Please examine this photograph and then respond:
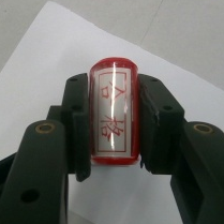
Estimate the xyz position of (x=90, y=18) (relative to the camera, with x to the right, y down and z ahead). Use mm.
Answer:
(-14, -58, 145)

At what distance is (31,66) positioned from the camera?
0.443 ft

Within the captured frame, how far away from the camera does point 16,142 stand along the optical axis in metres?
0.13

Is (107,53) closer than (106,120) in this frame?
No

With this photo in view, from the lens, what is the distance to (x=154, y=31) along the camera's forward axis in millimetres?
148

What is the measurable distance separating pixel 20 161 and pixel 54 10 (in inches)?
4.40

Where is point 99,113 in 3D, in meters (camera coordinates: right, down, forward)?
(-0.006, 0.000, 0.103)

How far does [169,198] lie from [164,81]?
0.07 m

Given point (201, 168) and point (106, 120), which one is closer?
point (201, 168)

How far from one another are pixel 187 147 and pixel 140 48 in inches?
3.29

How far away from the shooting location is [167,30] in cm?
14.9

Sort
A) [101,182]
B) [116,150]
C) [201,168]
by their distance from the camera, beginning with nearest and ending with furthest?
[201,168]
[116,150]
[101,182]

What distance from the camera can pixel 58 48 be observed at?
138 mm

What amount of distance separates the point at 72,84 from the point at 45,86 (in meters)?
0.04

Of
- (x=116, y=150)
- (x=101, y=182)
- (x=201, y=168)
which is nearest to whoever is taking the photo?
(x=201, y=168)

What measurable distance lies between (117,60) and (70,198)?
0.08 m

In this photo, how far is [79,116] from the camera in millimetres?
82

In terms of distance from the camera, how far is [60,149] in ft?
0.23

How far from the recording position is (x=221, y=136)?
78 millimetres

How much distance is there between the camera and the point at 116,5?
14.9cm

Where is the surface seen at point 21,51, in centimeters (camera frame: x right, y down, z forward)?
(-5.4, -3.7, 13.6)

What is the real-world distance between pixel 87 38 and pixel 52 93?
0.04 m

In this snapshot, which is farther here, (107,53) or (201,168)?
(107,53)
